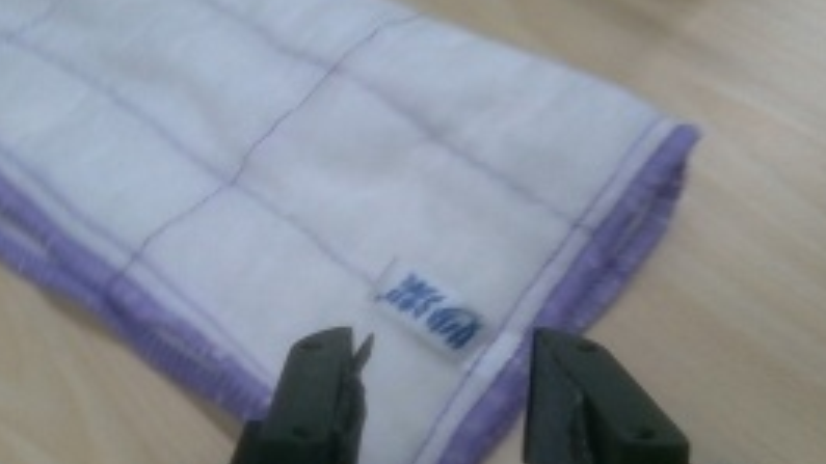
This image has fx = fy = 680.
- Report the longest visible dimension of the small blue-printed label.
- 0.029 meters
- What's the camera depth reading for the small blue-printed label?
- 0.164 meters
- how far apart the small blue-printed label at x=422, y=303 and the towel at x=250, y=157
- 0.069 meters
- Hey, how wide's the small blue-printed label?
- 0.013 meters
